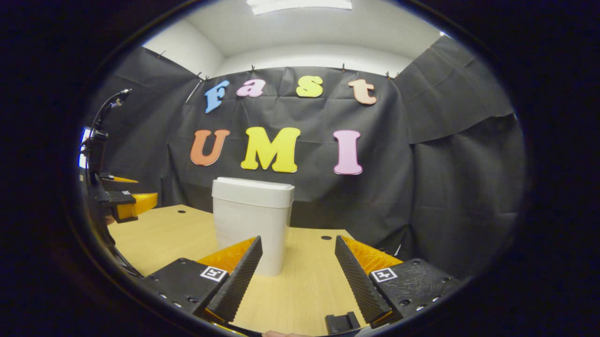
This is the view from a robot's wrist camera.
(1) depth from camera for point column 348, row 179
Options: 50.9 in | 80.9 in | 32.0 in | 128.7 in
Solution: 32.0 in
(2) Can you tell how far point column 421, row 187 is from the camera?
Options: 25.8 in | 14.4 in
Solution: 25.8 in
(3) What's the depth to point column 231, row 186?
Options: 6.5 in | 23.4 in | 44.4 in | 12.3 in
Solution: 12.3 in
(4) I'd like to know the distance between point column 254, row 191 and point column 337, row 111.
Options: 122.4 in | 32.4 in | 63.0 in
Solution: 32.4 in
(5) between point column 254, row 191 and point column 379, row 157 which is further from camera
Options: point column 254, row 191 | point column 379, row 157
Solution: point column 379, row 157
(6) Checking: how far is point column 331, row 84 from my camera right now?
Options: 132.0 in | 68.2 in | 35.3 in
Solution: 35.3 in
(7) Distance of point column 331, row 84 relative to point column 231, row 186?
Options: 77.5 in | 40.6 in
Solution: 40.6 in
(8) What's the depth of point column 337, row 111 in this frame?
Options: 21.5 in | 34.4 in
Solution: 34.4 in
